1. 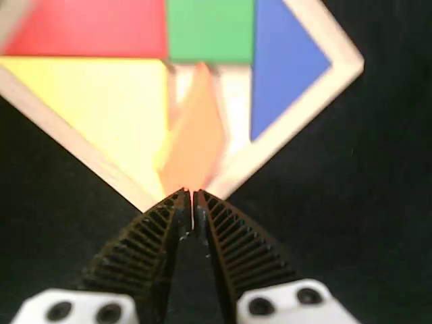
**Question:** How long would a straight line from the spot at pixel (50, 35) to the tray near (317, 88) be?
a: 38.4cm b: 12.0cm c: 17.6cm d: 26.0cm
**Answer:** b: 12.0cm

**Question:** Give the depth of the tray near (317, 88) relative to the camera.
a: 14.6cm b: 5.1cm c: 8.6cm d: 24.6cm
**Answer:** a: 14.6cm

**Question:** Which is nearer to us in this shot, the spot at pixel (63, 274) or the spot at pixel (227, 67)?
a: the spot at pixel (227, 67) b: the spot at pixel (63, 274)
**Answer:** a: the spot at pixel (227, 67)

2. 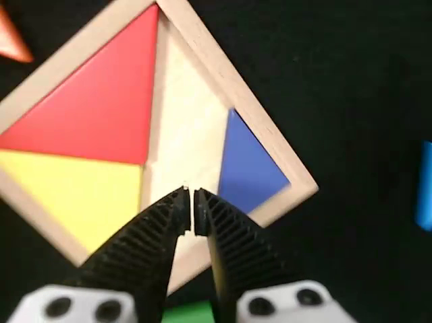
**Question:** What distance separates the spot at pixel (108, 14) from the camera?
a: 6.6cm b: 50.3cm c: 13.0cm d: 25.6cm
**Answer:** c: 13.0cm

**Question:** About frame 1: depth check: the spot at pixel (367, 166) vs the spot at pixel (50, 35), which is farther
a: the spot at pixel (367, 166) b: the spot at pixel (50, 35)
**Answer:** a: the spot at pixel (367, 166)

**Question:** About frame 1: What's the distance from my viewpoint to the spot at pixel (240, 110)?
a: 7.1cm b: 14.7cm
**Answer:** b: 14.7cm

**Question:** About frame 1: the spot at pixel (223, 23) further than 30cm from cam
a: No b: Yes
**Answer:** a: No

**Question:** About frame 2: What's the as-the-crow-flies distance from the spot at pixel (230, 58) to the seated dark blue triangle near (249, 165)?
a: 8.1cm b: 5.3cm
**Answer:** b: 5.3cm

